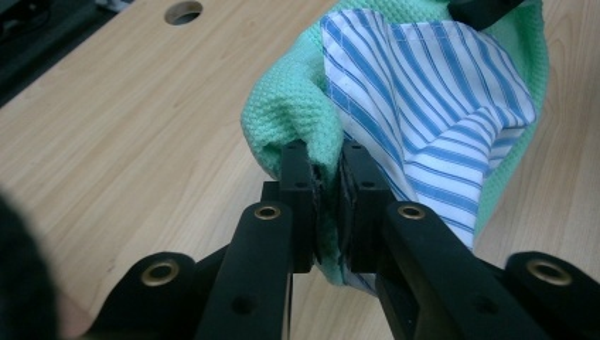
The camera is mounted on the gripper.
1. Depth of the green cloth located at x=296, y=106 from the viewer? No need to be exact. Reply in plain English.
The distance from the camera to the green cloth located at x=296, y=106 comes out to 97 millimeters.
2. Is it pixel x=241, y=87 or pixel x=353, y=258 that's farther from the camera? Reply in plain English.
Between pixel x=353, y=258 and pixel x=241, y=87, the one that lies farther from the camera is pixel x=241, y=87.
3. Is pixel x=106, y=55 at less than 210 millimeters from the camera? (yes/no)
no
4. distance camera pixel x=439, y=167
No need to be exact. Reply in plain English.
Pixel x=439, y=167 sits 115 millimeters from the camera.
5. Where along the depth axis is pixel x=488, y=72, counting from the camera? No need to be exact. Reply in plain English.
The estimated depth of pixel x=488, y=72 from the camera is 126 millimeters.
